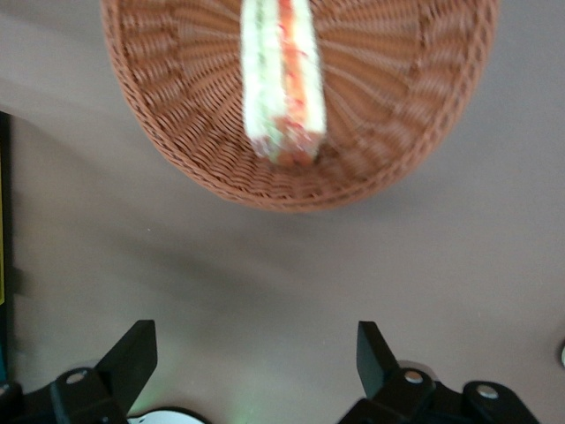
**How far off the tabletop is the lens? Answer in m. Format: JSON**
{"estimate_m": 0.340}

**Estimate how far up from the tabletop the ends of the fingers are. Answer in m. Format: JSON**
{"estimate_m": 0.210}

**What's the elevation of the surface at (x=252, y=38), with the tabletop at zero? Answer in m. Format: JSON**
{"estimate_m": 0.076}

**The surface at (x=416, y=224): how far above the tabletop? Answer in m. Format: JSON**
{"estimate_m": 0.000}

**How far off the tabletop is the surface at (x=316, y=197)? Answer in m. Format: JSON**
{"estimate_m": 0.051}

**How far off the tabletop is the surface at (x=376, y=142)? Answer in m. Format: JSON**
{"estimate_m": 0.021}

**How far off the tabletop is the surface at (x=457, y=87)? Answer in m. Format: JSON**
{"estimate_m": 0.050}

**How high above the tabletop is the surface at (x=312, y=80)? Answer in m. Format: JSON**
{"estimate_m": 0.102}

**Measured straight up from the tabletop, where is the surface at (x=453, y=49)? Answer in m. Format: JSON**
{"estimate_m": 0.037}

